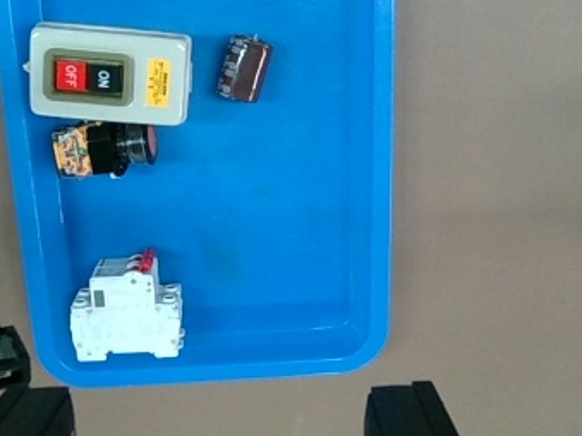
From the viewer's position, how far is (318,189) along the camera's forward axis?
1.649 ft

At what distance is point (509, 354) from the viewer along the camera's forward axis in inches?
22.37

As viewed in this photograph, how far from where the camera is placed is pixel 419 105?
0.488 metres

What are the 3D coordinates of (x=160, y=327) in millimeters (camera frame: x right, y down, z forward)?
(-95, 79, 487)

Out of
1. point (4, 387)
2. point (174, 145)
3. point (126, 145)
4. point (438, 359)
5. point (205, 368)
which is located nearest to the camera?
point (4, 387)

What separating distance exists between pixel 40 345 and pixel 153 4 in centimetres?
26.1

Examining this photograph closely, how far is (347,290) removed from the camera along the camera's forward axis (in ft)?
1.743

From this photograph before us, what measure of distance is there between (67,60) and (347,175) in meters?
0.216

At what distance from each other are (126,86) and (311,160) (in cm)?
15.0

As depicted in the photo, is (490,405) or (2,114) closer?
(2,114)

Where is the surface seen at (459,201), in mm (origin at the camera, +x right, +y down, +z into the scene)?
(128, -13, 517)

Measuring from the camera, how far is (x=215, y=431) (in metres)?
0.567

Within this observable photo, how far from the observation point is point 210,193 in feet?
1.626

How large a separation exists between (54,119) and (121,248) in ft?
0.359

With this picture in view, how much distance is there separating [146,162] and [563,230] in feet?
1.077

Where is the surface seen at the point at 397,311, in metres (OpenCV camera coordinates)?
(0.085, 0.074, 0.544)

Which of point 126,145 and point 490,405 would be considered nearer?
point 126,145

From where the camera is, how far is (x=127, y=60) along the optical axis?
0.406 metres

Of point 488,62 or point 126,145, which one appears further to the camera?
point 488,62

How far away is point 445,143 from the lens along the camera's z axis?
0.500m

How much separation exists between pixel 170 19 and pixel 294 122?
0.114 metres

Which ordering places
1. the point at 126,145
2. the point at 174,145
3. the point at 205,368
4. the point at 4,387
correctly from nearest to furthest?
the point at 4,387 < the point at 126,145 < the point at 174,145 < the point at 205,368

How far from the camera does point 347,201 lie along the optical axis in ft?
1.664
